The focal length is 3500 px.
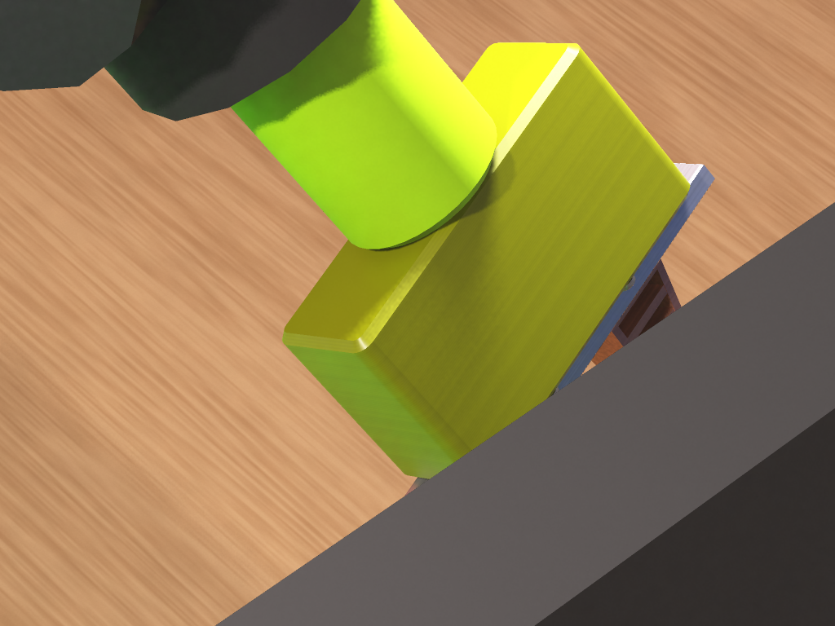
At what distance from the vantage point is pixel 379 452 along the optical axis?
188.5cm

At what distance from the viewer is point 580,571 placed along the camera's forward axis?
1.101 ft

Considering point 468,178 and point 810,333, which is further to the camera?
point 468,178

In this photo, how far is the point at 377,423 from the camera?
31.35 inches

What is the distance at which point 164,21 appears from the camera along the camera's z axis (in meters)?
0.726

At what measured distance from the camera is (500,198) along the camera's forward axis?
0.787 m

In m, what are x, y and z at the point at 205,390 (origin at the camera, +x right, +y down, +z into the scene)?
(-0.116, 0.042, 1.913)

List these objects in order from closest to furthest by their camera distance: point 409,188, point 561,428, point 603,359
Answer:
point 561,428, point 409,188, point 603,359

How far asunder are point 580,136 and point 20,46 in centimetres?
14.7

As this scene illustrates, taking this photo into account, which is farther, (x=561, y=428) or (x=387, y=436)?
(x=387, y=436)

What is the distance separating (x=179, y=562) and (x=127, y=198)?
271 mm

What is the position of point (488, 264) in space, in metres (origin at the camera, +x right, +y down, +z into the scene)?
(0.016, -0.011, 0.787)

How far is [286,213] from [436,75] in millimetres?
1239

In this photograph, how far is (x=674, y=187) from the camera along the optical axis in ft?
2.690

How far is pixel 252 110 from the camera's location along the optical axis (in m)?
0.761

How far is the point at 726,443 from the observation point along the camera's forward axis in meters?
0.347

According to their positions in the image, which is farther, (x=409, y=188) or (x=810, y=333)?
(x=409, y=188)

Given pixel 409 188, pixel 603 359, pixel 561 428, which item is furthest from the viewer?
pixel 603 359

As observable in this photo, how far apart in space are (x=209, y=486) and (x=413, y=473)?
1.064 metres

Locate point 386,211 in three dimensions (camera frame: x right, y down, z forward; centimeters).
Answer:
(-0.7, -2.2, 77.3)

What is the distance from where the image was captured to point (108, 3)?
69.4 cm
